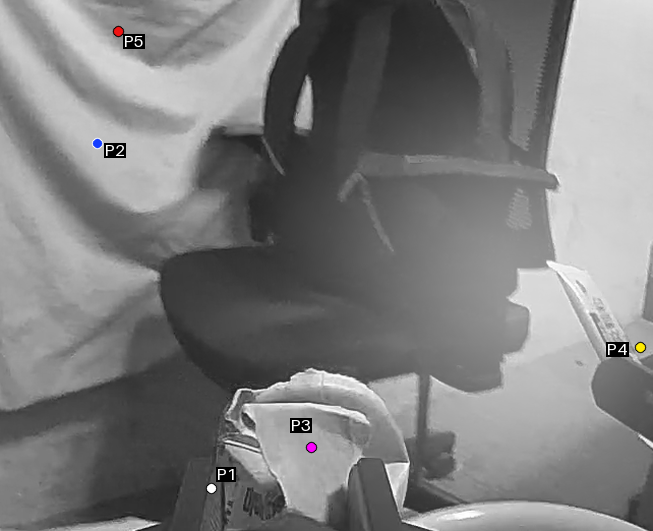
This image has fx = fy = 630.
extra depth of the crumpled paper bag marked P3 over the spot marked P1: 0.9 inches
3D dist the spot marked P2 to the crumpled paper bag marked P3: 37.5 inches
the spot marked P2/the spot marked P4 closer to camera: The spot marked P2
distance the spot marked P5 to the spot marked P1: 40.1 inches
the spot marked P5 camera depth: 37.9 inches
